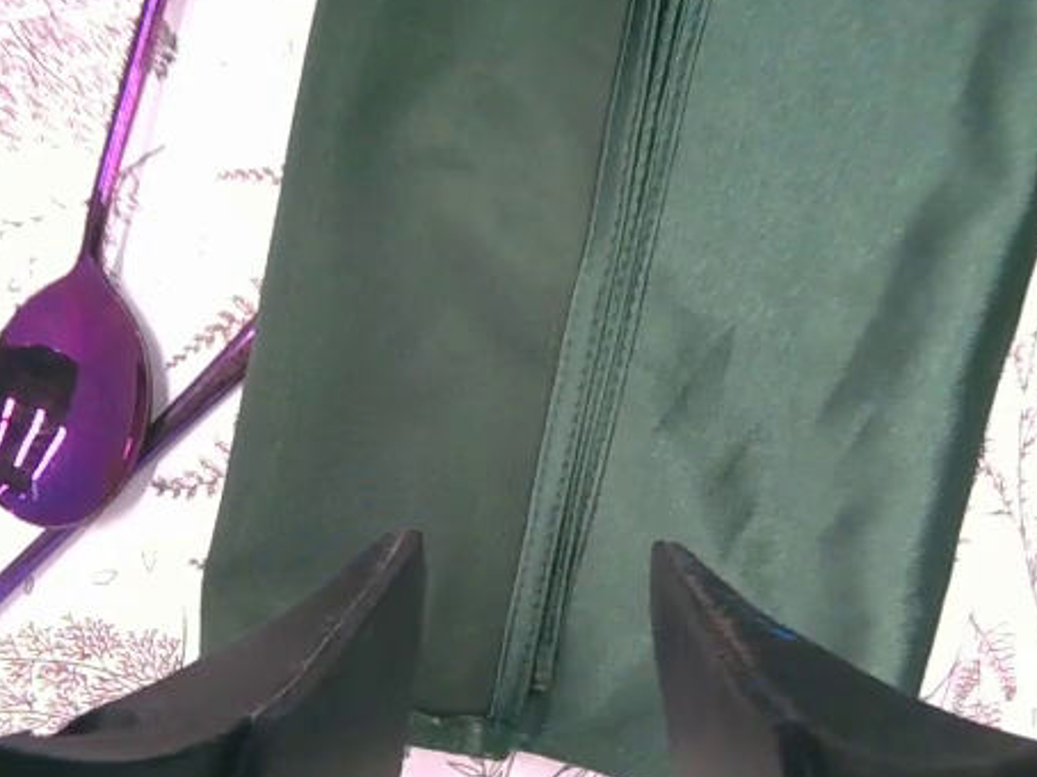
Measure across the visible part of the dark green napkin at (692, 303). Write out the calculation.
True span ≈ 16.0 cm
Edge pixels: (278, 228), (1001, 359)
Apparent span = √((1001 - 278)² + (359 - 228)²) = 735 px
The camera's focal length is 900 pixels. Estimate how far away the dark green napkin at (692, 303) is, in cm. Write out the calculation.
Depth = focal length · true span / apparent span = 900 · 16.0 / 735 = 19.6 cm
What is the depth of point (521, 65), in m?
0.188
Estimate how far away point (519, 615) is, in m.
0.204
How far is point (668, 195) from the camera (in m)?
0.196
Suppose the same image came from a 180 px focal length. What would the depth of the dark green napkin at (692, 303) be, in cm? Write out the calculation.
Depth = focal length · true span / apparent span = 180 · 16.0 / 735 = 3.9 cm
